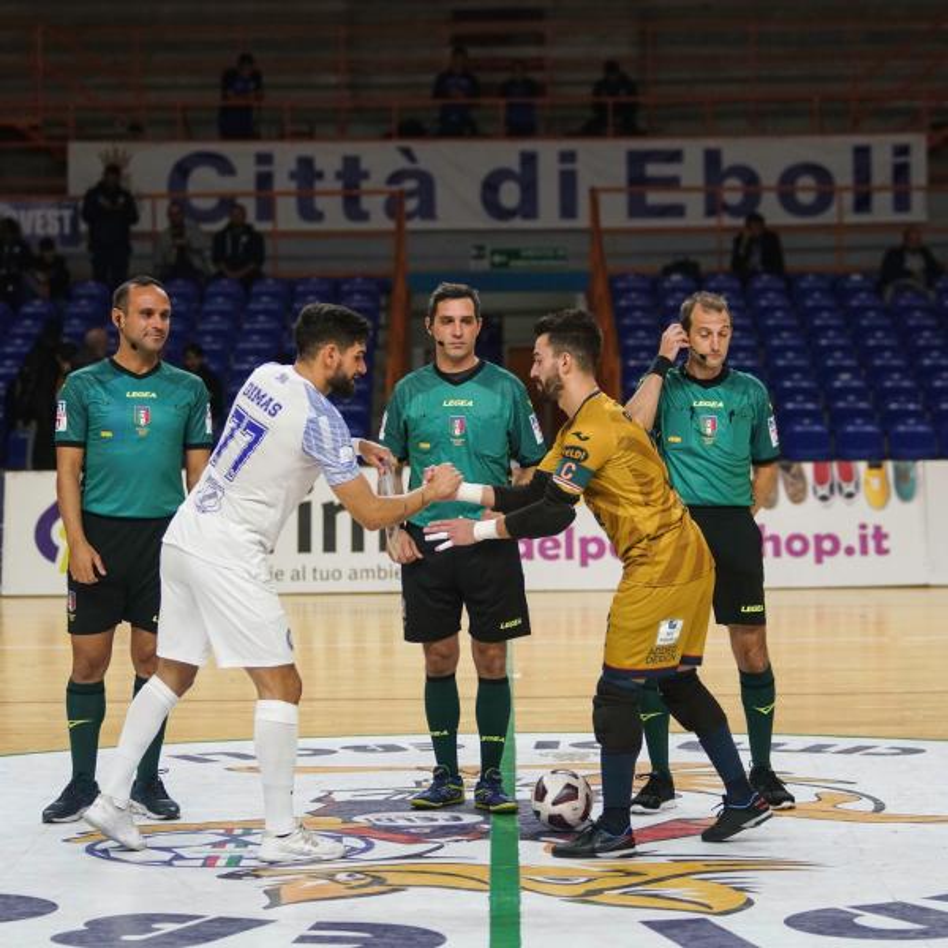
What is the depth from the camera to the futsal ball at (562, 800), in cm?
678.5
